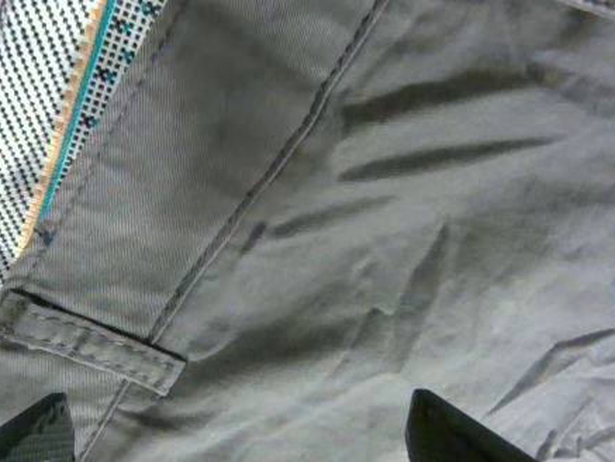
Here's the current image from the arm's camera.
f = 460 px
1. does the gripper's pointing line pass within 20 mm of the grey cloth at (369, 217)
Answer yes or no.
No.
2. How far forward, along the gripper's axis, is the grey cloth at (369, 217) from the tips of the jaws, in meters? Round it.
0.05 m.
